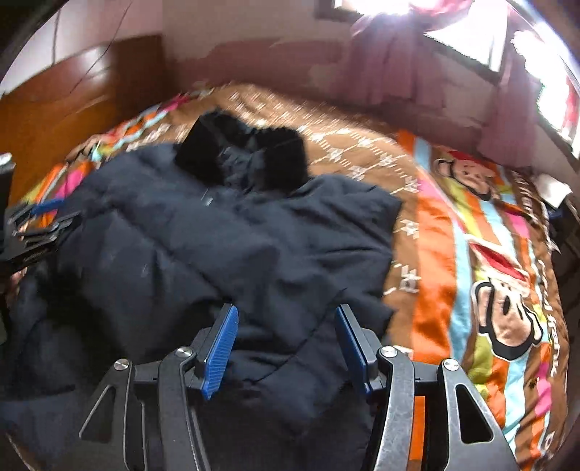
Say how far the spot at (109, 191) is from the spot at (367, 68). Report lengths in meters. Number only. 0.954
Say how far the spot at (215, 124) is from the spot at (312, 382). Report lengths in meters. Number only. 0.394
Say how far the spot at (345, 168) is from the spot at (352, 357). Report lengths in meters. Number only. 0.366
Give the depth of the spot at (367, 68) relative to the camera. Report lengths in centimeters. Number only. 61.9
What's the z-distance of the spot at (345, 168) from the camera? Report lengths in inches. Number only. 14.9
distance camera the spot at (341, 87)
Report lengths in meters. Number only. 0.747
